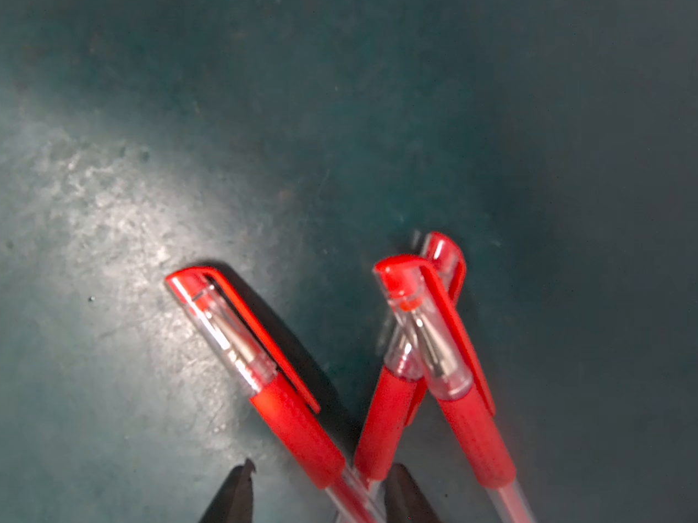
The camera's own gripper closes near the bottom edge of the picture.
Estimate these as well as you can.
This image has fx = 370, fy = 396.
Question: How much does the wrist need to advance for the fingertips to be even with the pen @ column 224, row 320 in cm?
Answer: 2.3 centimetres

Question: What is the lateral distance, with direction, from the gripper tips to the pen @ column 224, row 320?
[a] 2.4 centimetres left
[b] 2.4 centimetres right
Answer: a

Question: Where does the pen @ column 224, row 320 lie vertically with respect to the gripper's line of approach, according to the wrist camera?
[a] 3.4 centimetres up
[b] 3.4 centimetres down
Answer: a

